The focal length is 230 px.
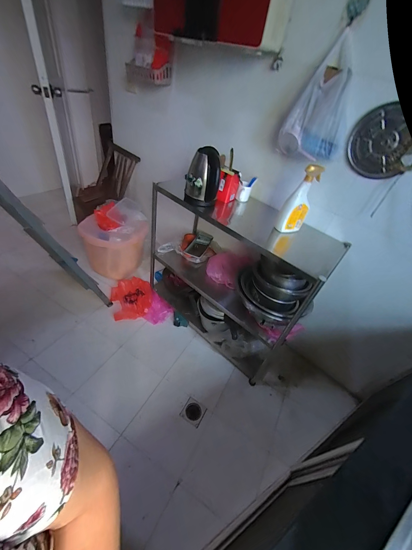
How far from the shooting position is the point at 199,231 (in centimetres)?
156.0

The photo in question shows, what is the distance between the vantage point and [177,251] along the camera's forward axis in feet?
4.64

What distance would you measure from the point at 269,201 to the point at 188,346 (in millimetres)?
942

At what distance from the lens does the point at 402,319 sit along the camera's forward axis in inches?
41.04

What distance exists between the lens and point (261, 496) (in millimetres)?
931

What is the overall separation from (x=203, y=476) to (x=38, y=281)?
59.46 inches

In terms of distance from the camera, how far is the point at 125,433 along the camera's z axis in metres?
1.00

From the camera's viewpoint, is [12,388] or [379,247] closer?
[12,388]

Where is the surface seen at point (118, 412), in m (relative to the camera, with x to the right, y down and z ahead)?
(-0.395, 0.621, 1.048)

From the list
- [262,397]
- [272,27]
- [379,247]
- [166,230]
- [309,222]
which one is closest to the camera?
[272,27]

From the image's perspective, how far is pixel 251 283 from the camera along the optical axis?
3.746 ft

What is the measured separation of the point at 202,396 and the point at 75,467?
1.07m

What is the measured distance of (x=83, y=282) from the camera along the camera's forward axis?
1.26 metres

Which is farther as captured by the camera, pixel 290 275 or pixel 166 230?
pixel 166 230

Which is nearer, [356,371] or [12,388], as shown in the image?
[12,388]

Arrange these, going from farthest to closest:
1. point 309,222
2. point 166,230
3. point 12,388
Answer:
1. point 166,230
2. point 309,222
3. point 12,388

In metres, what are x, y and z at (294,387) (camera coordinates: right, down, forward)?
(0.503, 0.635, 1.309)

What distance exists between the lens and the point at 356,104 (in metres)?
0.81

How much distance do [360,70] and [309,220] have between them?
0.54 metres

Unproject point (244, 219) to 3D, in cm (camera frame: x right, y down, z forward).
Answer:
(22.3, -32.5, 135.8)

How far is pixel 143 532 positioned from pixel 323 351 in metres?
1.16

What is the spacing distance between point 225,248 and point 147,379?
89.8cm

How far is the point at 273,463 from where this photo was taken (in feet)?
3.37
